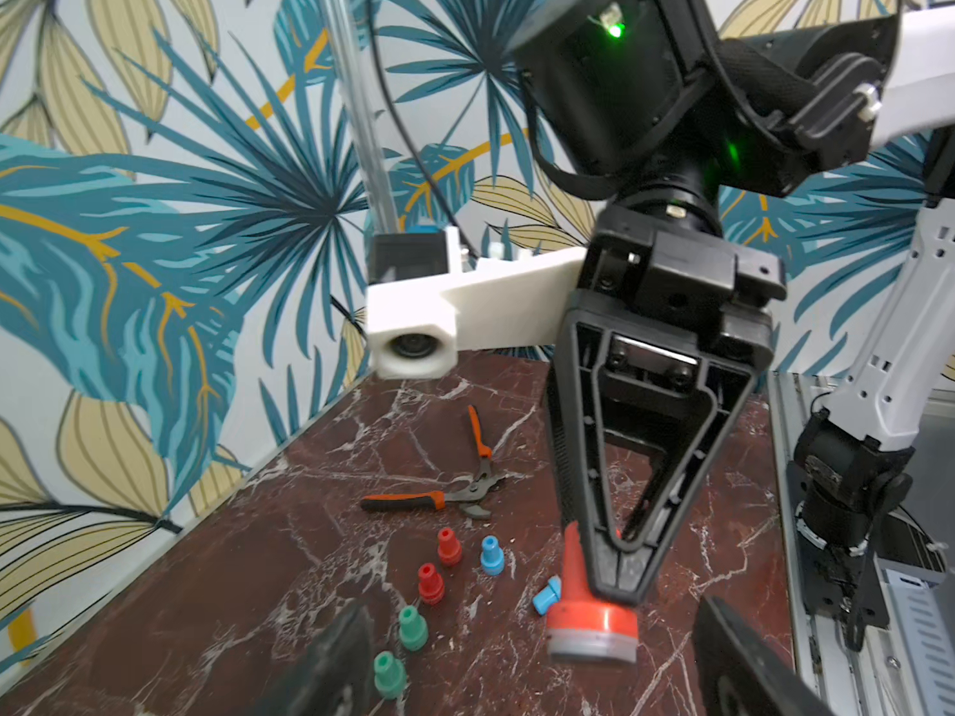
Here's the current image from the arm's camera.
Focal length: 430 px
The distance separating the teal-green cylindrical plastic stamp at [389, 670] from the fingertips is 14.7 inches.
